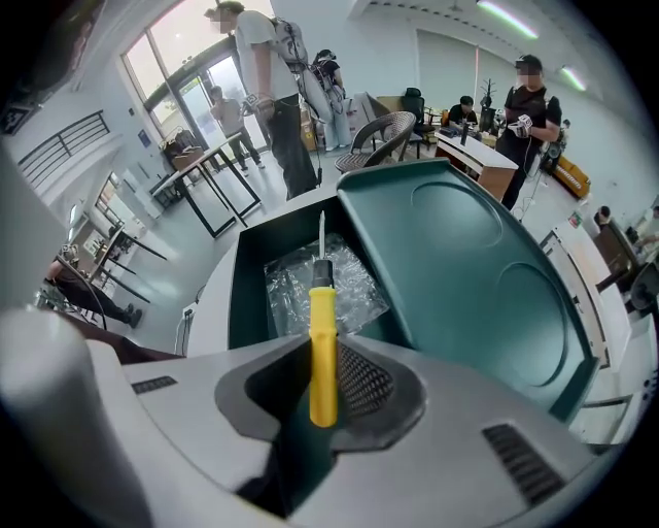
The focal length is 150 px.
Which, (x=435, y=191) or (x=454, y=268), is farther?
(x=435, y=191)

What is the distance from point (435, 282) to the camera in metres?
0.08

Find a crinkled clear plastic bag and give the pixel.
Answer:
(354,289)

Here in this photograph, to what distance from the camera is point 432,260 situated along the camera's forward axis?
8.9cm

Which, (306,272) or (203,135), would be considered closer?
(306,272)

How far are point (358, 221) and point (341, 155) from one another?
2627 mm

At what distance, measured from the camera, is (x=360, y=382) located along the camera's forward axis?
7.1 centimetres

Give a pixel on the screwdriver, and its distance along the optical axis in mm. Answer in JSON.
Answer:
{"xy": [321, 347], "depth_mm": 90}

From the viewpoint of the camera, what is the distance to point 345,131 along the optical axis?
2195mm

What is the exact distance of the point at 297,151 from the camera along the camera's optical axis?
3.303 feet

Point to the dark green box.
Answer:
[464, 258]

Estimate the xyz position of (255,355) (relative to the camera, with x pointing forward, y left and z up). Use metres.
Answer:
(0.068, 0.036, -0.049)

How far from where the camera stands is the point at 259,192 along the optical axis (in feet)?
6.35

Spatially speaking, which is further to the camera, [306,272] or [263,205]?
[263,205]

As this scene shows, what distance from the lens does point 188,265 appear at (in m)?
1.37

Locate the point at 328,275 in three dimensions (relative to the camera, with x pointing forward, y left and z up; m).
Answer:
(0.106, -0.001, -0.011)

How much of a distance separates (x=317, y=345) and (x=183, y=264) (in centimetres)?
208.9

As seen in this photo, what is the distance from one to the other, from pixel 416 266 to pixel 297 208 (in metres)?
0.12

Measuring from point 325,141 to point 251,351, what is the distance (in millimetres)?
3117

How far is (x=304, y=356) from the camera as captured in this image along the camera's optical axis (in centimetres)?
8.5
